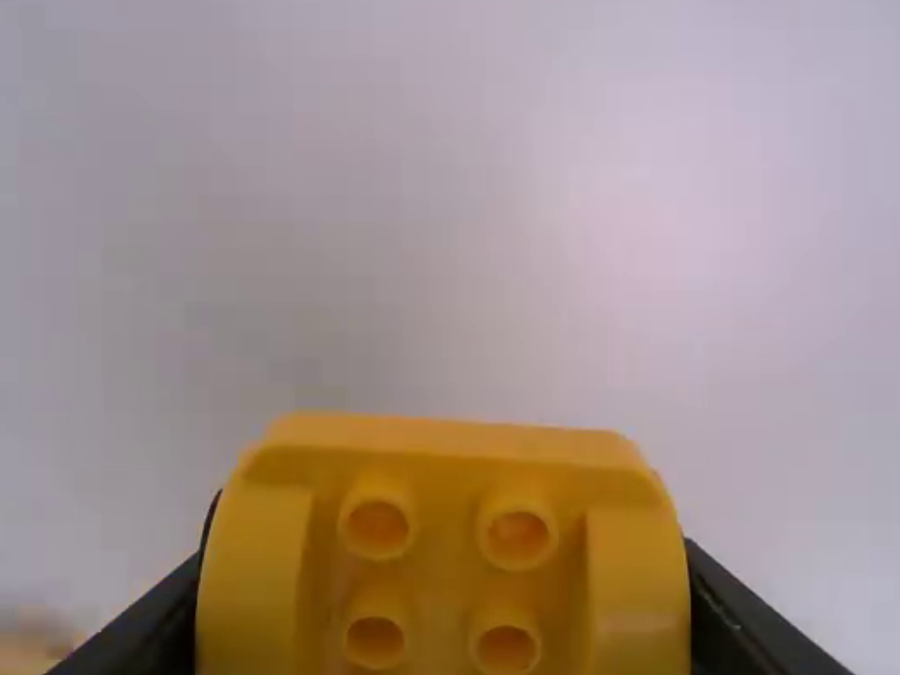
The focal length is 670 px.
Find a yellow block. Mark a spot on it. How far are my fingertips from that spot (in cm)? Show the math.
Where the fingertips would meet: at (448, 579), depth ≈ 9.5 cm
Yellow block: at (417, 579), depth ≈ 7.9 cm
Ahead = object depth - fingertip depth = 7.9 - 9.5 = -1.6 cm
Right of the fingertips ≈ -0.4 cm
Down from the fingertips ≈ -0.6 cm
Straight-line distance = √(ahead² + right² + down²) = √((-1.6)² + (-0.4)² + (-0.6)²) = 1.8 cm
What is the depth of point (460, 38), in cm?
19.4
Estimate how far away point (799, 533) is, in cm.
22.3
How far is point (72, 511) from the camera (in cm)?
23.8
